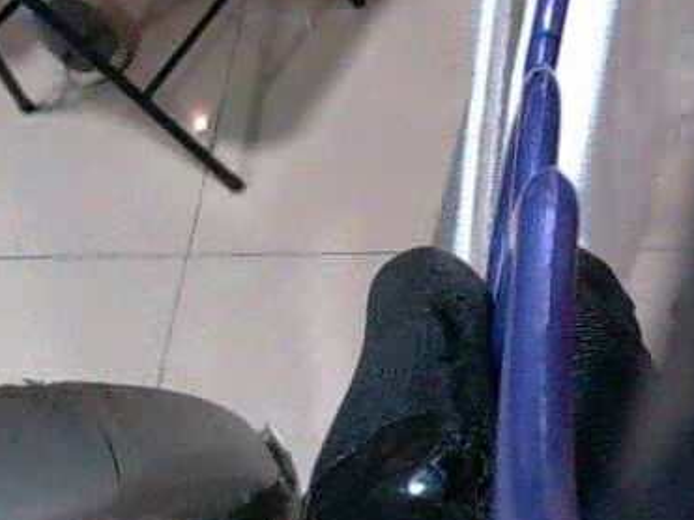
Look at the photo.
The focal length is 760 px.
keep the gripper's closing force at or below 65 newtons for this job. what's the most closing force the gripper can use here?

65 newtons

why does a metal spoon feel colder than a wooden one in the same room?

metal conducts heat away from your hand faster than wood does.

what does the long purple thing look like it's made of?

smooth, shiny plastic

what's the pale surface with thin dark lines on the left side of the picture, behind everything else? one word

floor

please estimate depth for the purple bar at <535, 257>
[mm]

68mm

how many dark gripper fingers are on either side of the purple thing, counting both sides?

two

